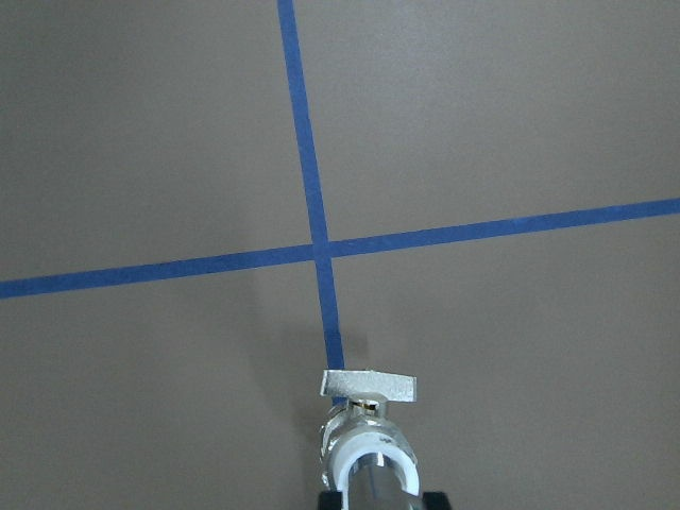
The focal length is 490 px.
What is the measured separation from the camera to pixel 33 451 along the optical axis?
0.272 metres

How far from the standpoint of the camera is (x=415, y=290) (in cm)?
29.5

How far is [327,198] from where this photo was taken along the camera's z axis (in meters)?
0.297

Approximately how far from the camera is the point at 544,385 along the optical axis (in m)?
0.296

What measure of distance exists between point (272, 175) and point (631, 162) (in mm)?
227

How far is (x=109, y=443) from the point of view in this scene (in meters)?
0.275

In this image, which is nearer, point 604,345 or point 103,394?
point 103,394

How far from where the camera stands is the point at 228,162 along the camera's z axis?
294mm

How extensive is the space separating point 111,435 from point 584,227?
1.008 ft

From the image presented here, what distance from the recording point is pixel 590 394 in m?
0.297

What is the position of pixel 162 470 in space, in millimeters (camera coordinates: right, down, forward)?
(-100, 122, 276)

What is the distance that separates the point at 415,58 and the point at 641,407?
0.256 m

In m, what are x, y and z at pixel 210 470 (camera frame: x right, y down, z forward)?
(-0.073, 0.123, 0.278)

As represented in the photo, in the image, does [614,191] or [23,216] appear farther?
[614,191]

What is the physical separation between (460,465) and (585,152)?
0.684 feet

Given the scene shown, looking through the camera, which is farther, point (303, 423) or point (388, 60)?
point (388, 60)

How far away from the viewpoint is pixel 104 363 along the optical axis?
0.915 feet
